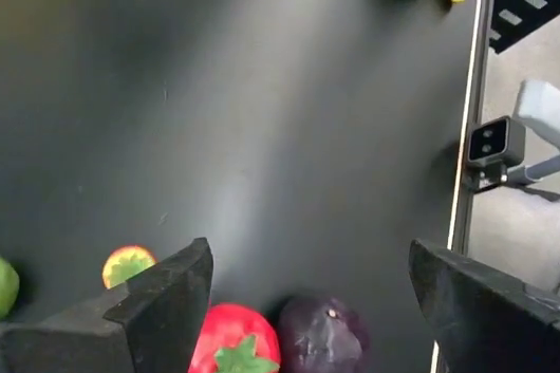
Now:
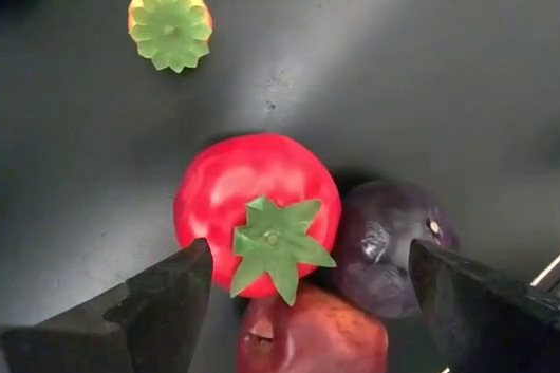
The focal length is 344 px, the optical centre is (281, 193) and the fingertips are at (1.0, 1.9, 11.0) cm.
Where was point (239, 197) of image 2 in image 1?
[208, 354]
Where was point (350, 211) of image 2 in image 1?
[282, 328]
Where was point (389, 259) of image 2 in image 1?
[316, 346]
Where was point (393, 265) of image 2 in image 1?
[319, 349]
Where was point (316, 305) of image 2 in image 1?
out of view
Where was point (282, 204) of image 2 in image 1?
[234, 346]
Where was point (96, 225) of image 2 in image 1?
out of view
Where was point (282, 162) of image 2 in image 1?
[224, 321]
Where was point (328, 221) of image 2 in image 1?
[267, 342]
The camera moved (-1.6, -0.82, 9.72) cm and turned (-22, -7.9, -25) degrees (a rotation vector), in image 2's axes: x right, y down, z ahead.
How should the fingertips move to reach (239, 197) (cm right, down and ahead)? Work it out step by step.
In image 1: (208, 354)
Lens distortion: small, but the shift is too small to rely on once the turn is undone
Depth ≈ 11.9 cm
Right of the camera = (x - centre x) × depth / focal length = (239 - 281) × 11.9 / 344 = -1.5 cm
Down from the camera = (y - centre y) × depth / focal length = (197 - 193) × 11.9 / 344 = 0.1 cm
Offset = (right, down, depth) - fingertips = (-1.5, 0.1, 11.9) - (1.0, 1.9, 11.0) = (-2.5, -1.8, 0.9) cm
Is that point where the fingertips would close? maybe
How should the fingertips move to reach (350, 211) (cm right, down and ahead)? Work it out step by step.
In image 1: (282, 328)
Lens distortion: small
Corrected for the turn = (282, 328) rotated by (22, 7.9, 25) degrees = (301, 192)
Shift in x = 301 - 350 = -49 px
Pixels from centre = 301 - 281 = 20 px
Depth = (focal length × move right - pixels from centre × move ahead) / shift = (344 × (-1.6) - 20 × 9.72) / (-49) = (-550.4 - 194.4) / (-49) = -744.8 / (-49) = 15.2 cm
Right of the camera = (x - centre x) × depth / focal length = (350 - 281) × 15.2 / 344 = 3.0 cm
Down from the camera = (y - centre y) × depth / focal length = (211 - 193) × 15.2 / 344 = 0.8 cm
Offset = (right, down, depth) - fingertips = (3.0, 0.8, 15.2) - (1.0, 1.9, 11.0) = (2.0, -1.1, 4.2) cm
Is that point where the fingertips would close? no
